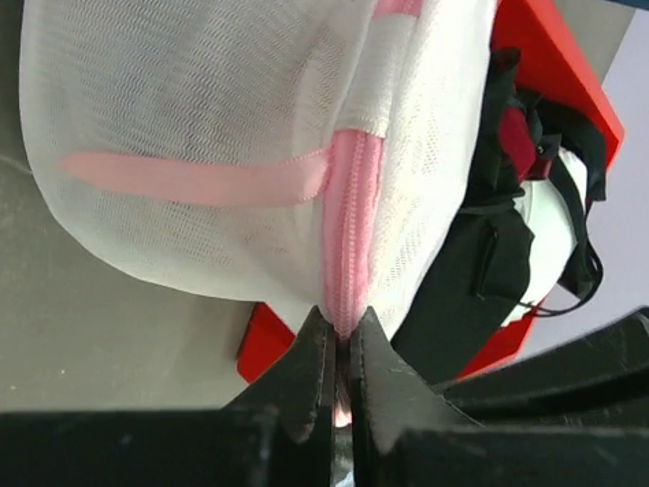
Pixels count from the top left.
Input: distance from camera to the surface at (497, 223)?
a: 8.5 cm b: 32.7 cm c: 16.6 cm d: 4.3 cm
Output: b: 32.7 cm
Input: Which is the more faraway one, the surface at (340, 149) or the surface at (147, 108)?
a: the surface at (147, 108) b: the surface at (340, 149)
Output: a: the surface at (147, 108)
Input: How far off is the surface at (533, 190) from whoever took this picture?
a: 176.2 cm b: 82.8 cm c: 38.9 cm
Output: c: 38.9 cm
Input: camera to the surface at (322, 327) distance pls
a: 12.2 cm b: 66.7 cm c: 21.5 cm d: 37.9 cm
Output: a: 12.2 cm
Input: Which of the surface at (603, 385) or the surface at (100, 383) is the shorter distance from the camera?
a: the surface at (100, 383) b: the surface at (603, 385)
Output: b: the surface at (603, 385)
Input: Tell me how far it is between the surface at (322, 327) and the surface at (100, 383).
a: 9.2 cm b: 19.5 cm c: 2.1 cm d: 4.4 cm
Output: b: 19.5 cm
